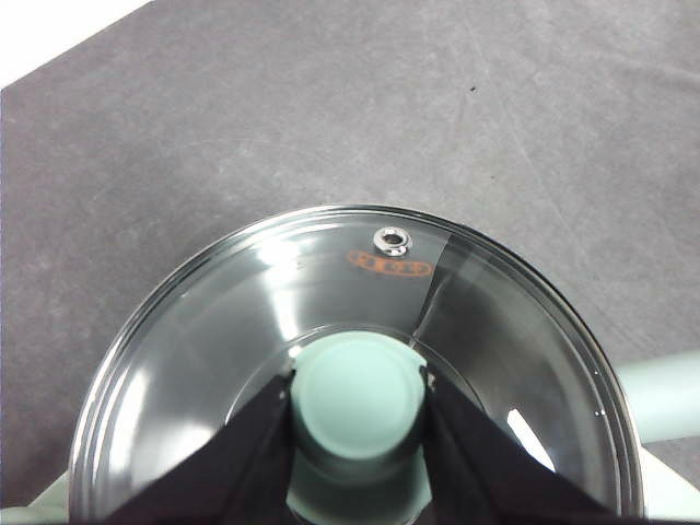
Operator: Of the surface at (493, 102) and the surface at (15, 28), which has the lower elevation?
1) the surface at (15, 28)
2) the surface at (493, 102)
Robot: 2
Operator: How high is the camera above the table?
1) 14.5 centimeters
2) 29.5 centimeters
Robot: 2
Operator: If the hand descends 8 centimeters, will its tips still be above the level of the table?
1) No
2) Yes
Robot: 2
